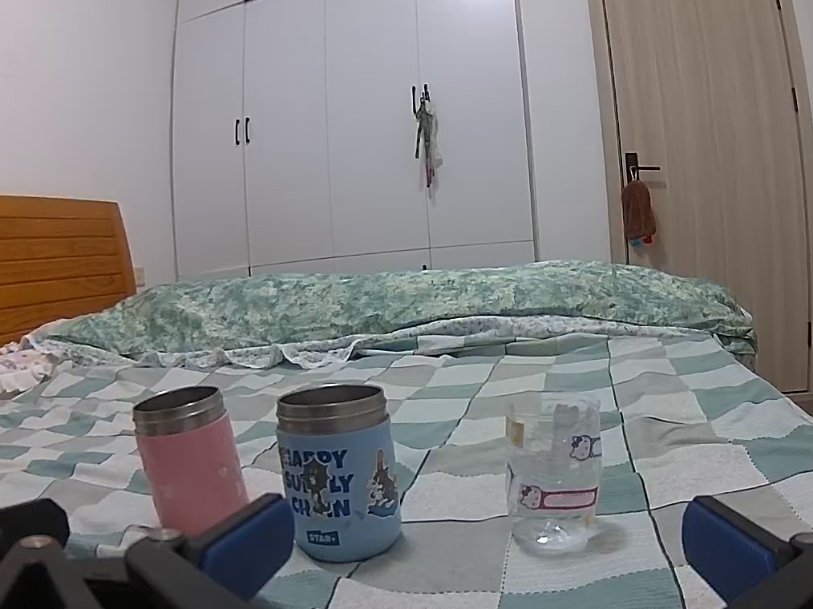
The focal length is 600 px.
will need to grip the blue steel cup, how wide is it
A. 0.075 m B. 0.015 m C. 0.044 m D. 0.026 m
A
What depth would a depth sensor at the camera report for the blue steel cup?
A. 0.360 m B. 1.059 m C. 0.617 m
A
